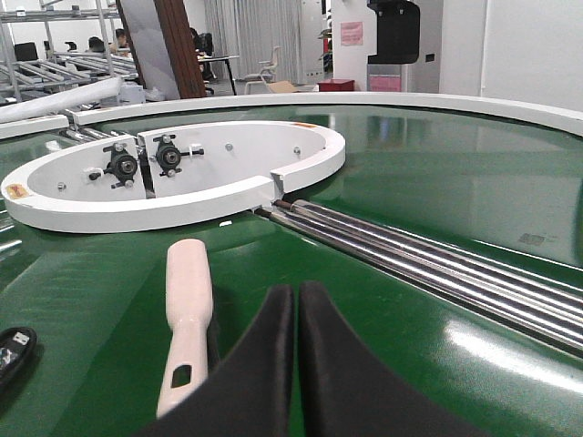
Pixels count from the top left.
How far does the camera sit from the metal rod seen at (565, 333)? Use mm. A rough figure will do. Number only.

374

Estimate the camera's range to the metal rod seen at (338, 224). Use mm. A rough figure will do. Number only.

615

